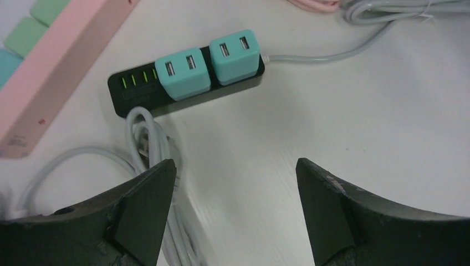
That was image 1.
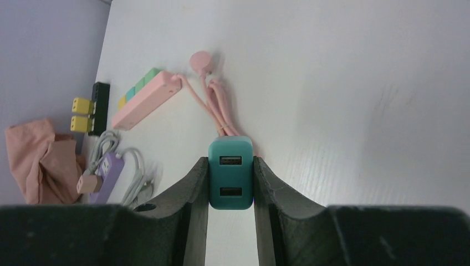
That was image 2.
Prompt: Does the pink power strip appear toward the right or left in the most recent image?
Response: left

